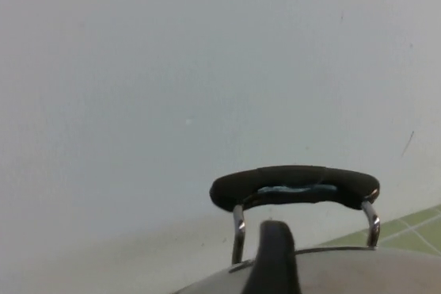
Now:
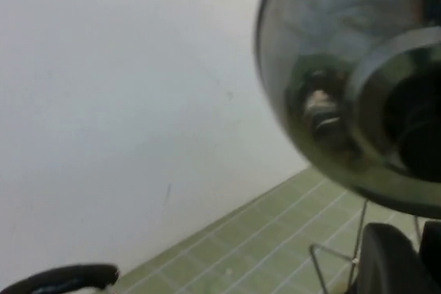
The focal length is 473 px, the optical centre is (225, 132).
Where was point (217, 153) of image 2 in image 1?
out of view
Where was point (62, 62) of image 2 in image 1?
out of view
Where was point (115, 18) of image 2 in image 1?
out of view
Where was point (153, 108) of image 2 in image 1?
[409, 23]
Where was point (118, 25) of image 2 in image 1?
out of view
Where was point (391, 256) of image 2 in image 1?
on the gripper
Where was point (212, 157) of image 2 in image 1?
out of view
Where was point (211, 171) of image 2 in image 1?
out of view
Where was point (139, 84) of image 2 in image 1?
out of view
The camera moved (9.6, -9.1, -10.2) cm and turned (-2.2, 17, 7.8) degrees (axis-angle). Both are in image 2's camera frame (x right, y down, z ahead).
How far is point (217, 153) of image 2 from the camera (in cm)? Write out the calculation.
Match in image 1: out of view, so can't triangulate
Depth ≈ 64.3 cm
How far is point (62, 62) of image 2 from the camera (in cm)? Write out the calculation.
Match in image 1: out of view, so can't triangulate
Depth ≈ 42.0 cm
